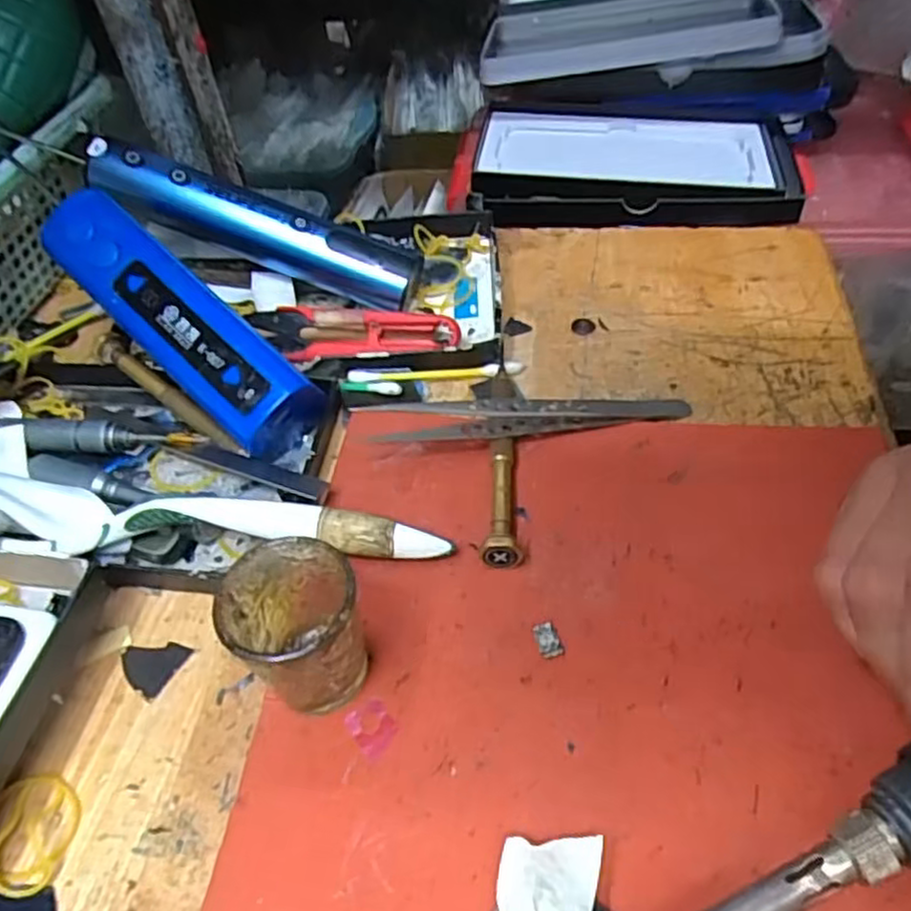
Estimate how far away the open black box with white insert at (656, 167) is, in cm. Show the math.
Edges: (472, 165), (803, 184)
True size ~ 20.2 cm
Apparent size = sqrt((803 - 472)**2 + (184 - 165)**2) = 332 px
Focal length ~ 710 px
Depth = focal length * true size / apparent size = 710 * 20.2 / 332 = 43.2 cm
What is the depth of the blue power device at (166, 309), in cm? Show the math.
Edges: (53, 210), (300, 441)
True size ~ 13.4 cm
Apparent size = sqrt((300 - 53)**2 + (441 - 210)**2) = 338 px
Depth = focal length * true size / apparent size = 710 * 13.4 / 338 = 28.1 cm
